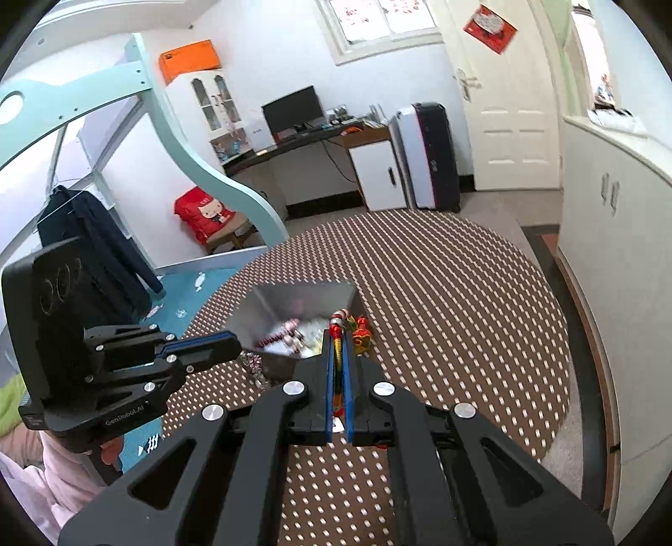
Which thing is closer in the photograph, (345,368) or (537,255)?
(345,368)

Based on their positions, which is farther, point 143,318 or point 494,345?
point 143,318

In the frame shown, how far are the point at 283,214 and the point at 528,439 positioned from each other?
2677 millimetres

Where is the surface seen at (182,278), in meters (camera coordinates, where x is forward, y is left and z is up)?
(1.276, 0.860, -0.027)

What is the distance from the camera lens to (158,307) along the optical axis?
1.12 meters

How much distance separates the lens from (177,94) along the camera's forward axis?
1335 mm

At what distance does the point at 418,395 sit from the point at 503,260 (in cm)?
21.5

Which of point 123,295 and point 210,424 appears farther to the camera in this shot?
point 123,295

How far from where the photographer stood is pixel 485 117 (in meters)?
1.44

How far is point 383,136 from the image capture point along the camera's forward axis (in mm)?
1361

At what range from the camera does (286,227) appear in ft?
8.22

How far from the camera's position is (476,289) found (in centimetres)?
27.9

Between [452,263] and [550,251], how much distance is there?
52.69 inches

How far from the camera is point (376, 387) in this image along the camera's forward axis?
77mm

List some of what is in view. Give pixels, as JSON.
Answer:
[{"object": "silvery chain", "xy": [252, 364]}]

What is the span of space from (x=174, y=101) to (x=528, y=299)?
7.295ft

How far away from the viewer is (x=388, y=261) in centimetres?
38.0

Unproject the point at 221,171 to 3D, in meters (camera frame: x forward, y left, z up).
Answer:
(1.864, 0.940, 0.844)
